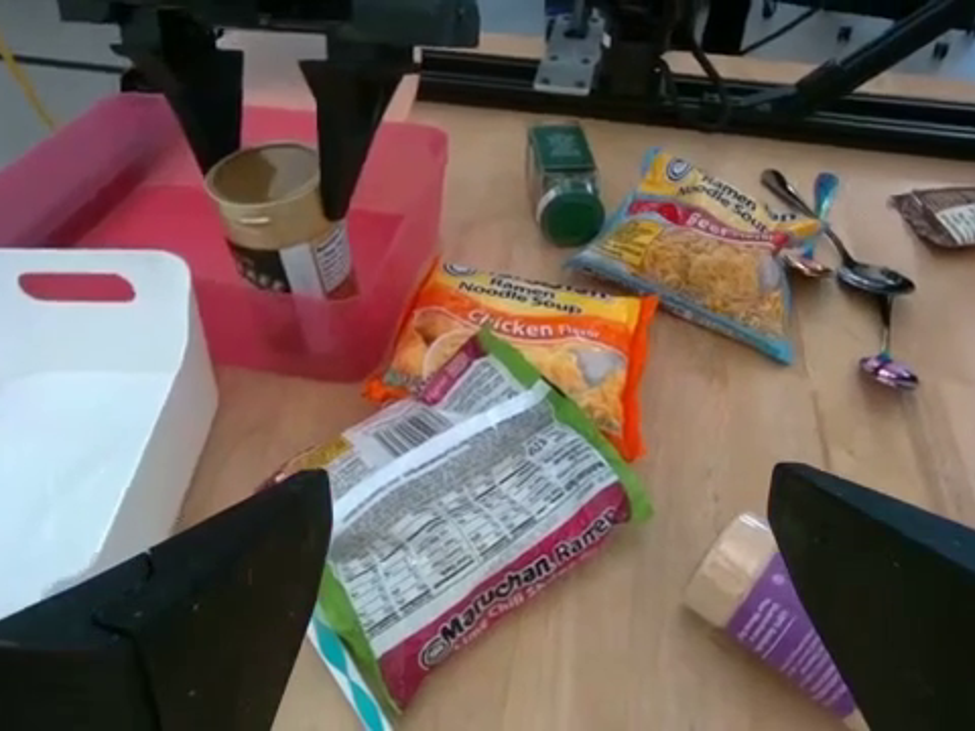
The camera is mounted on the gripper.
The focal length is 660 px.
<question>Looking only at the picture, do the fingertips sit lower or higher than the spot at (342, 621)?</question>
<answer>In the picture, the fingertips appear higher than the spot at (342, 621).</answer>
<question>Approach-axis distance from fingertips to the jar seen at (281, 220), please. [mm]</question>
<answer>Around 202 mm to go.</answer>
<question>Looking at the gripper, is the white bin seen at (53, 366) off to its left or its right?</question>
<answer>Should be left.</answer>
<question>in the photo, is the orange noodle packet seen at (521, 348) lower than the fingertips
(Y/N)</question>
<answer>N.</answer>
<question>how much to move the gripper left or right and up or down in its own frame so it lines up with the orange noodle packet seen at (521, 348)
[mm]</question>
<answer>It's 8 mm right and 48 mm down in the gripper's frame.</answer>
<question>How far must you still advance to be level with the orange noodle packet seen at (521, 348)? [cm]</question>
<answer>Close to 22.3 cm.</answer>
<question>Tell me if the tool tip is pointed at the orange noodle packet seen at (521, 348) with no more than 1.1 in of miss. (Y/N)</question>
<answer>N</answer>
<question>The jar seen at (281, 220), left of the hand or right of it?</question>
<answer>Left, judging by the image.</answer>
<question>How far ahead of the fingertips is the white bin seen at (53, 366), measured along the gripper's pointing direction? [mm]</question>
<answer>It's 234 mm.</answer>
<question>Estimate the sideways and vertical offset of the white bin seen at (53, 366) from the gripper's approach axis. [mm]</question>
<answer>The alignment correction needed for the white bin seen at (53, 366) in the gripper's own frame is 243 mm left and 62 mm down.</answer>
